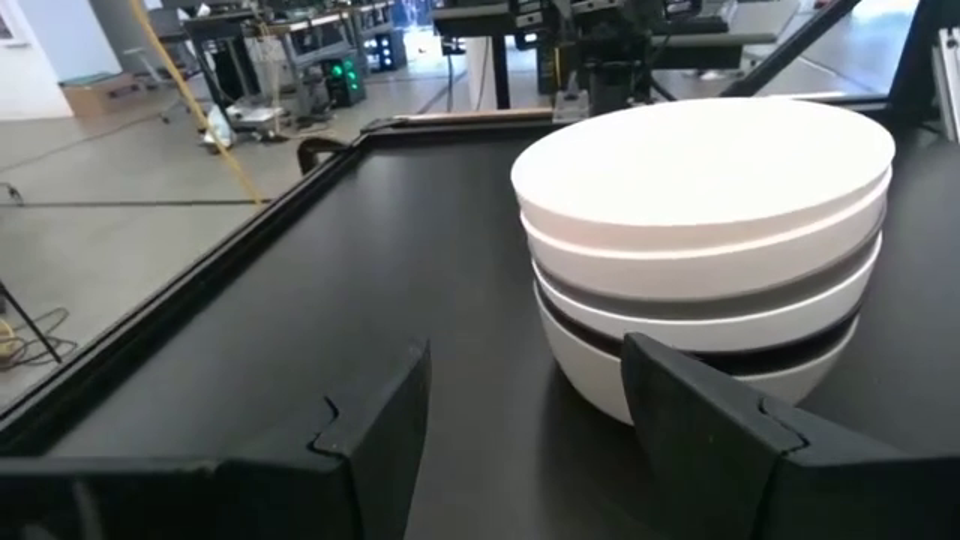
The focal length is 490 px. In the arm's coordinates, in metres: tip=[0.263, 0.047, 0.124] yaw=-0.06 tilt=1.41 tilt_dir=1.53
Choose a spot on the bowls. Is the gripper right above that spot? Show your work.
Bowls: pixel (705, 239)
Going straight down, the gripper lands: below the picture
Offset right in the picture ≈ 0.067 m
Offset up in the picture ≈ 0.068 m
Picture right, in the arm's axes = (cos(yaw), sin(yaw)) = (cos(-0.06), sin(-0.06)) = (0.998, -0.060)
Picture up, in the arm's axes = (-sin(yaw), cos(yaw)) = (0.060, 0.998)
Move = offset right · picture right + offset up · picture up = 0.067 · (0.998, -0.060) + 0.068 · (0.060, 0.998) = (0.071, 0.064) m
New position = tip + move = (0.263, 0.047) + (0.071, 0.064) = (0.334, 0.111) m
Distance to move = √(0.071² + 0.064²) = 0.096 m
Lined up (within 0.02 m)? 0.096 ≥ 0.02, so no
